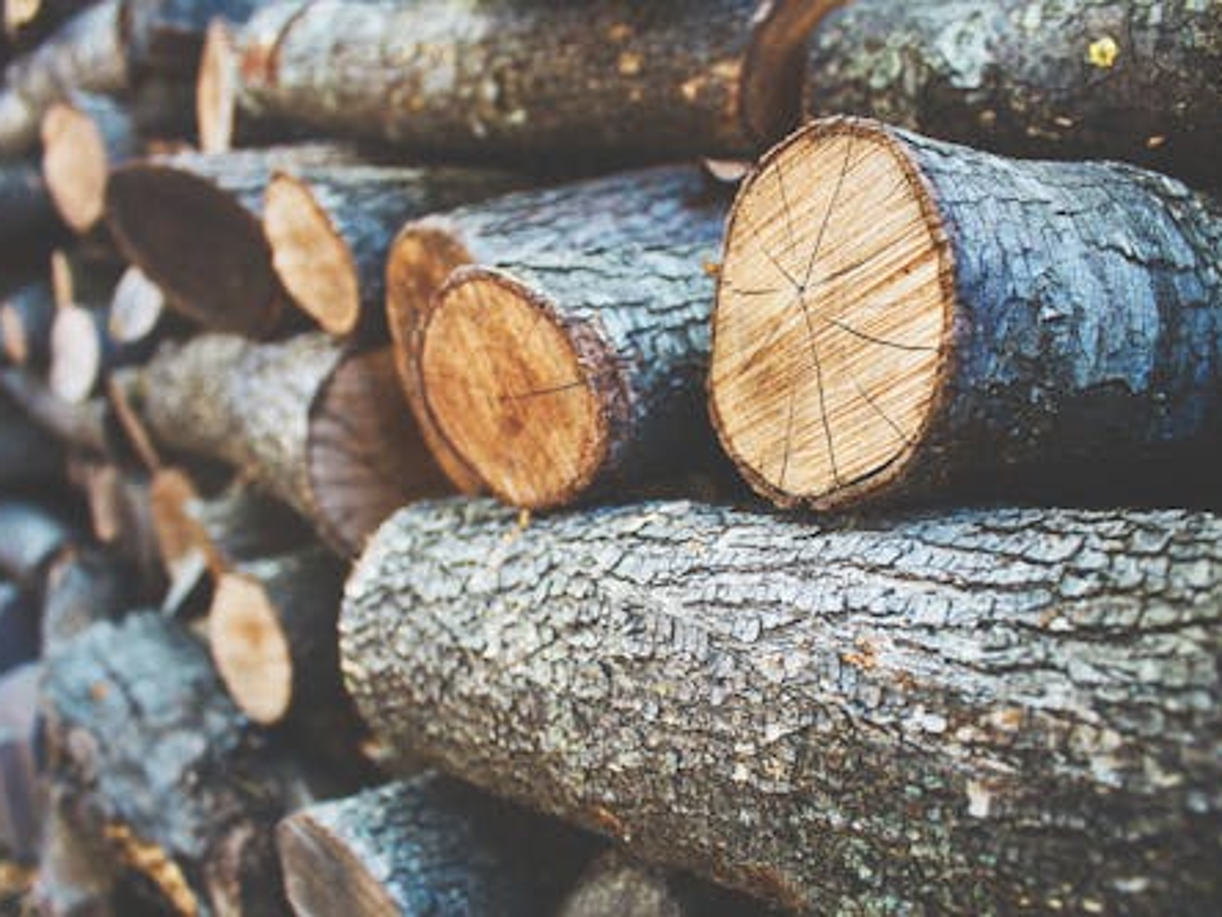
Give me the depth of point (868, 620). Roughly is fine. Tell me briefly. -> The camera is separated from point (868, 620) by 89 centimetres.
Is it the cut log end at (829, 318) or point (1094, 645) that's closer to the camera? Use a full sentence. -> Between the cut log end at (829, 318) and point (1094, 645), the one that comes first in depth is point (1094, 645).
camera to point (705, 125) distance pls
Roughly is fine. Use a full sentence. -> From where the picture was taken, point (705, 125) is about 126 centimetres away.
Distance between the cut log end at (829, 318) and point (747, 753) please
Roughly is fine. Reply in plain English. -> Straight-line distance, the cut log end at (829, 318) to point (747, 753): 27 centimetres.
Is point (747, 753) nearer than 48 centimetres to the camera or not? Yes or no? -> no
